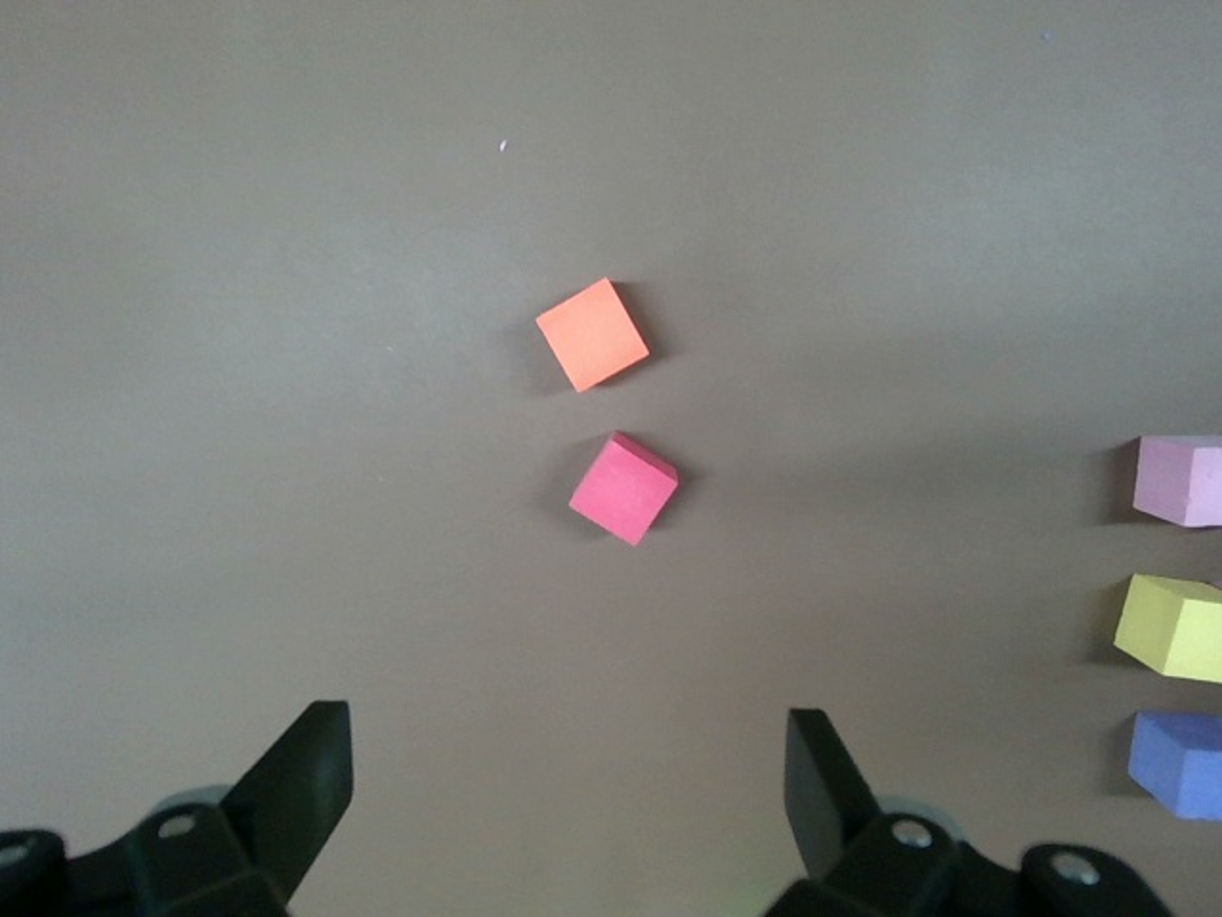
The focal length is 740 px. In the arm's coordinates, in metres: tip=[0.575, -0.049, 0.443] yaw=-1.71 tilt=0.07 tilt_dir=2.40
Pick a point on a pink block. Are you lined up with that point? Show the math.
Pink block: pixel (625, 488)
Going straight down, the gripper lands at: (625, 472)
Offset right in the image ≈ 0.000 m
Offset up in the image ≈ -0.012 m
Image right, in the arm's axes = (cos(yaw), sin(yaw)) = (cos(-1.71), sin(-1.71)) = (-0.139, -0.990)
Image up, in the arm's axes = (-sin(yaw), cos(yaw)) = (0.990, -0.139)
Move = offset right × image right + offset up × image up = 0.000 × (-0.139, -0.990) + (-0.012) × (0.990, -0.139) = (-0.012, 0.002) m
Target = tip + move = (0.575, -0.049) + (-0.012, 0.002) = (0.563, -0.047) m
Distance to move = √((-0.012)² + 0.002²) = 0.012 m
Lined up (within 0.02 m)? 0.012 < 0.02, so yes
